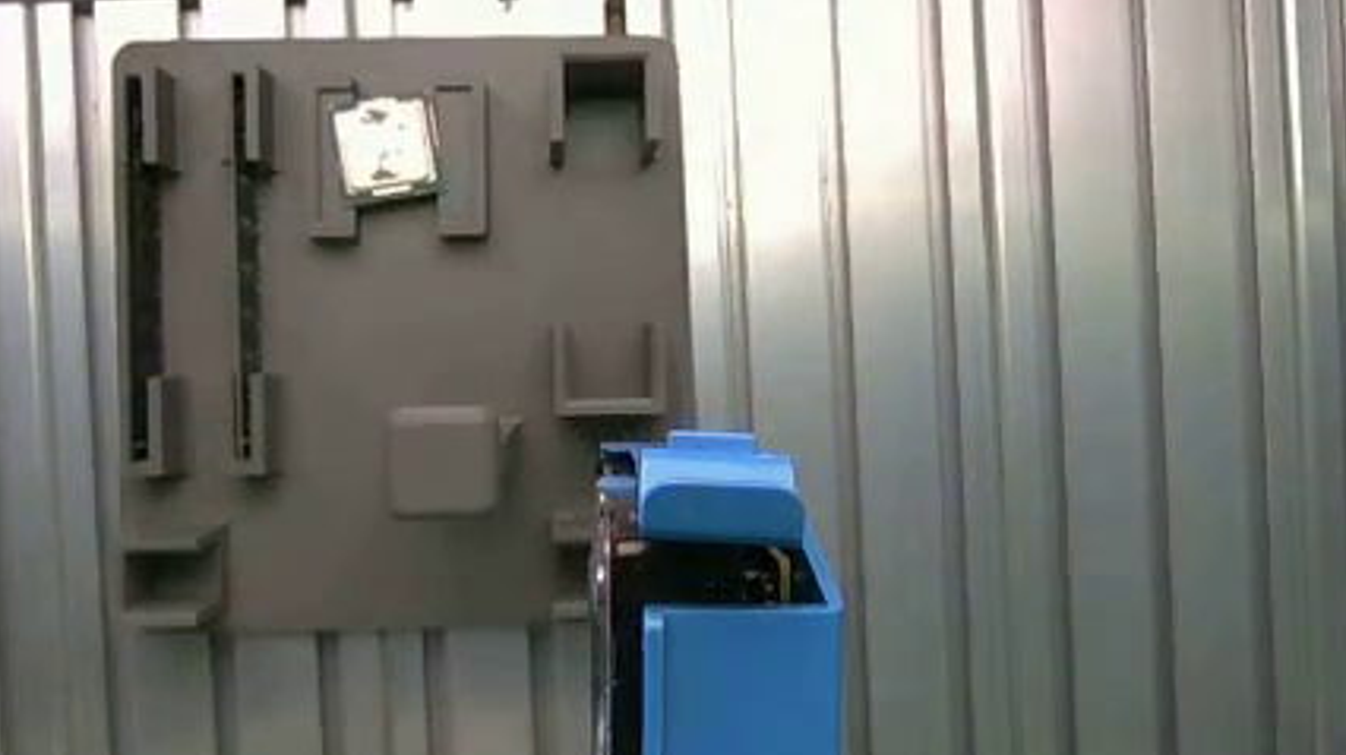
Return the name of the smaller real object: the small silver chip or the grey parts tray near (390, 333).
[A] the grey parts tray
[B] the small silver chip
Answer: [B]
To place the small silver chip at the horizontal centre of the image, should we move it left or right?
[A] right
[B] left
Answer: [A]
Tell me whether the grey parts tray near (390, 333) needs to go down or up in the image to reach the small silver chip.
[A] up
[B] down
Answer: [A]
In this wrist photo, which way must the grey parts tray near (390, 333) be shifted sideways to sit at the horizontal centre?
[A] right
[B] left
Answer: [A]
